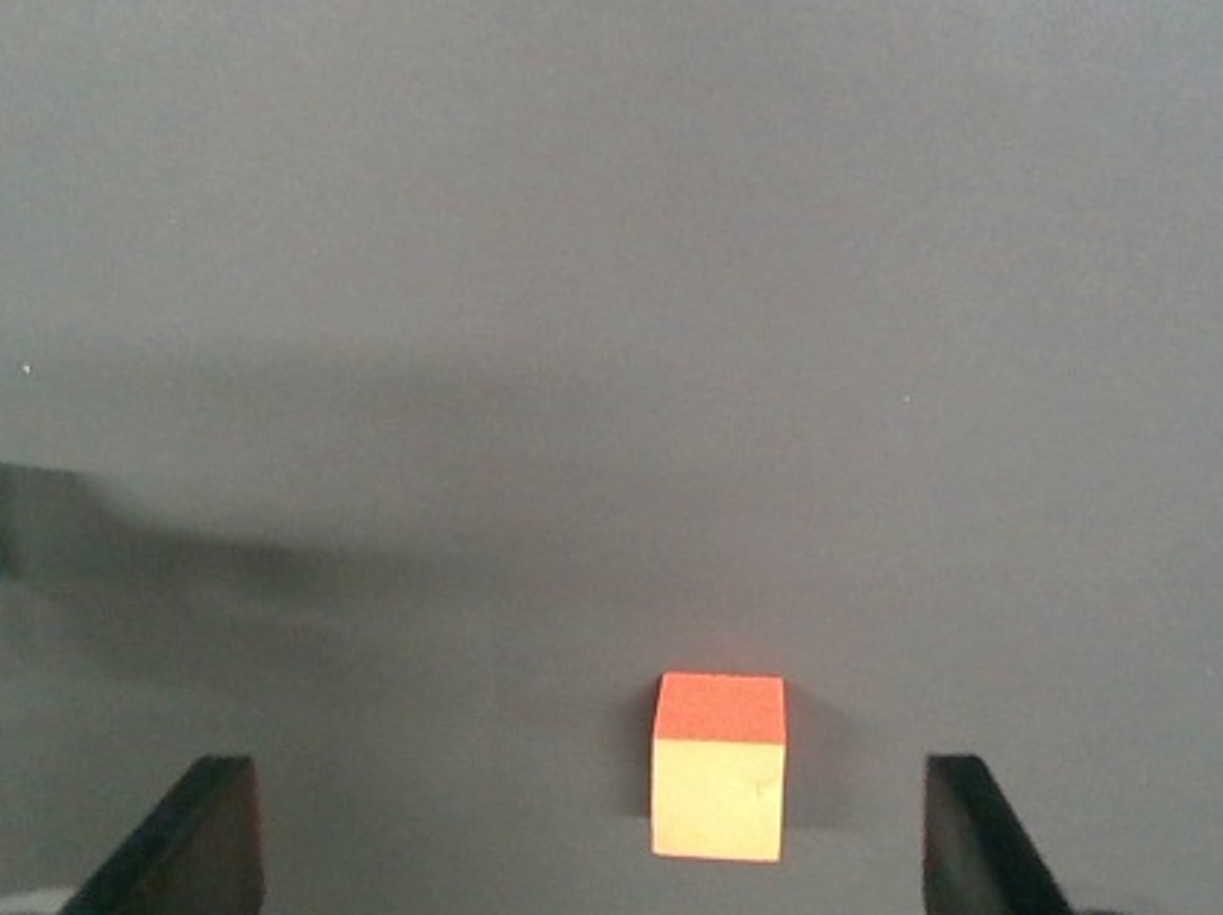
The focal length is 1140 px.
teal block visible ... NO
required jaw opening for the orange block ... 6.3 cm
